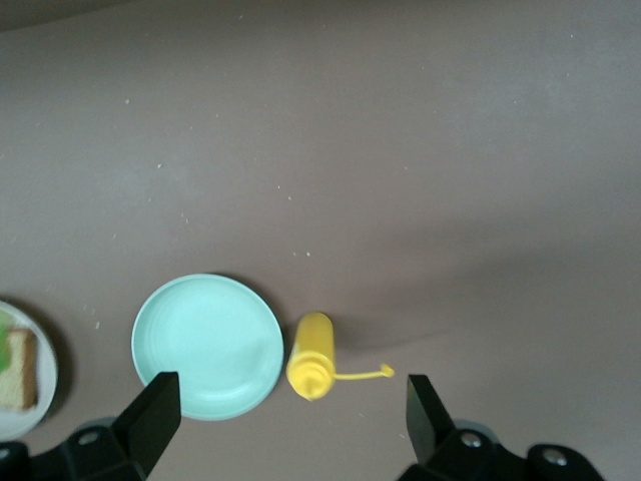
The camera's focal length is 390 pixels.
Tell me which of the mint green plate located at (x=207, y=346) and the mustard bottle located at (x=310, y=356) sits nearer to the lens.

The mustard bottle

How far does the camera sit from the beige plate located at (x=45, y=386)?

53.2cm

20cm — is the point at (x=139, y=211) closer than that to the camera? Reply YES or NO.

NO

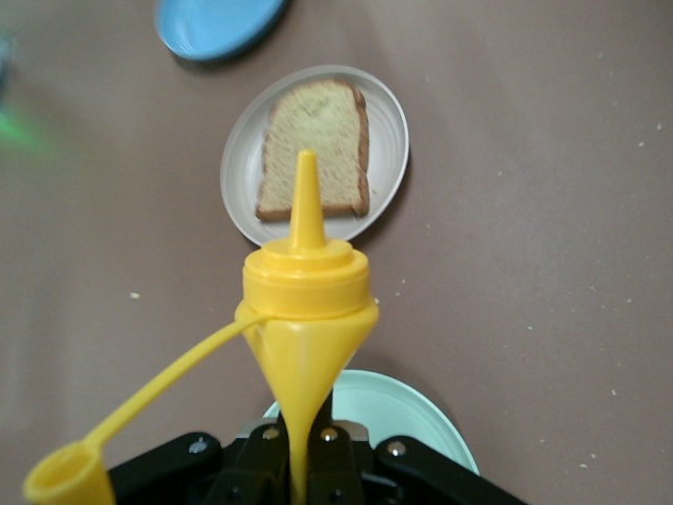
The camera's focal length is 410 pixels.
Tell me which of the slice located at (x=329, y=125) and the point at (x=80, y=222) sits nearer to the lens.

The slice located at (x=329, y=125)

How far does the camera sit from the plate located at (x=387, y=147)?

39.0cm

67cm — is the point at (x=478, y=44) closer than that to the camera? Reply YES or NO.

YES

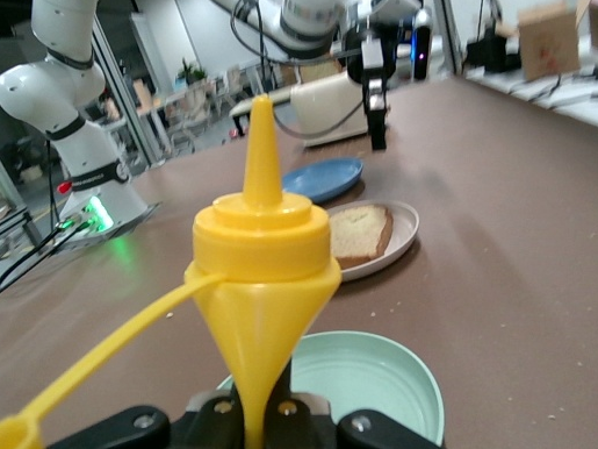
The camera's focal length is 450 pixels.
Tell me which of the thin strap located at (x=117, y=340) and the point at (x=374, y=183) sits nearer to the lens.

The thin strap located at (x=117, y=340)

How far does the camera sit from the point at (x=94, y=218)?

102.6cm

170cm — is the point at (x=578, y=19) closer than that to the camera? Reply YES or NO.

YES

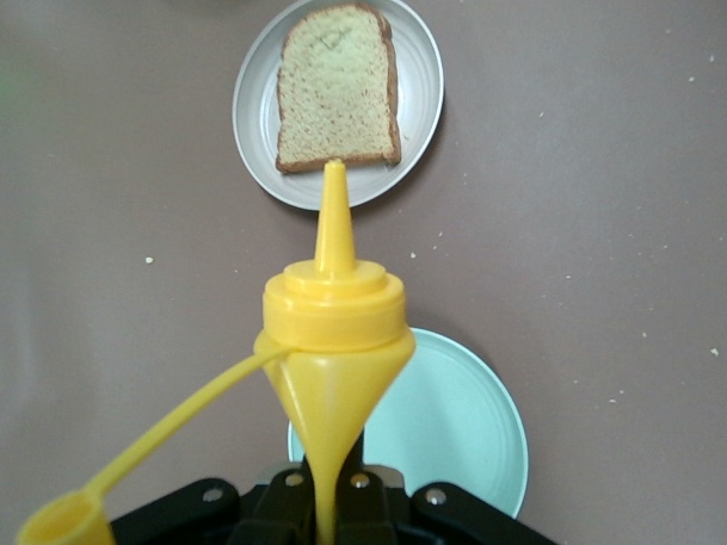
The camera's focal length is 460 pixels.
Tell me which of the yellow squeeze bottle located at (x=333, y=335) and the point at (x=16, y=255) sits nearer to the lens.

The yellow squeeze bottle located at (x=333, y=335)

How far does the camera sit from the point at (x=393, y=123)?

39.3cm

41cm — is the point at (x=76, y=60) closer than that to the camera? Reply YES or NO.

NO

